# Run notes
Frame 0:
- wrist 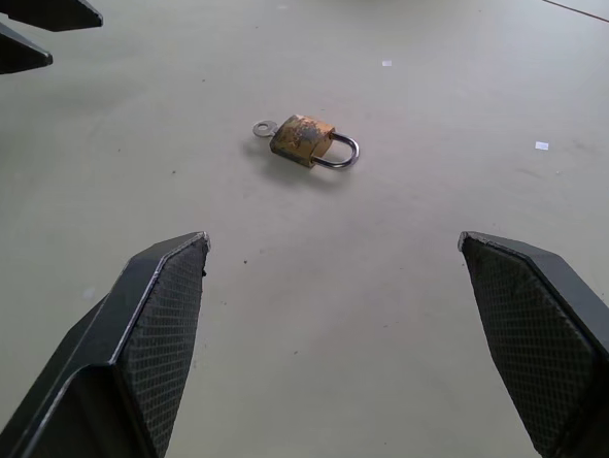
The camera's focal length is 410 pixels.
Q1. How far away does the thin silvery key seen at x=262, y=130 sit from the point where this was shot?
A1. 8.5 inches

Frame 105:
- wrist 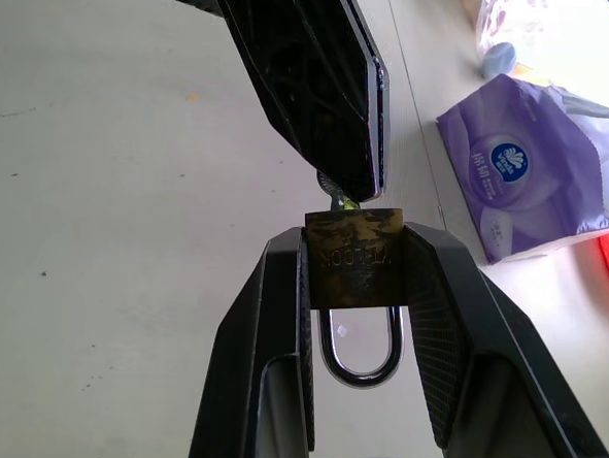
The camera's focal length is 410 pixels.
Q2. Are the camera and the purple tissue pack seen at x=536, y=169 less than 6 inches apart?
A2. no

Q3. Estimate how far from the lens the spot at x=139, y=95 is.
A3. 7.3 inches

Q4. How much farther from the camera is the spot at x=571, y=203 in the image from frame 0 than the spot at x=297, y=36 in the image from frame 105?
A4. 3.6 inches

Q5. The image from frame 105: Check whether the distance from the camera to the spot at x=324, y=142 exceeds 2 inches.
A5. yes

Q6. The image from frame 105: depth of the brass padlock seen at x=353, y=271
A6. 3.7 inches

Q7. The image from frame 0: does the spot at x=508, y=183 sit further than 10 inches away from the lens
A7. no

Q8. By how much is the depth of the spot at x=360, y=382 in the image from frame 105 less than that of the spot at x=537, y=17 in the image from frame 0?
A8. 6.2 inches

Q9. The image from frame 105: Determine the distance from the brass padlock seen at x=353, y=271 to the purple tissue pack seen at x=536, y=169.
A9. 9.1 inches

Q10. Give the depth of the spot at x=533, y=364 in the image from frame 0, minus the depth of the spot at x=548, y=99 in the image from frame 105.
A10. -7.6 inches

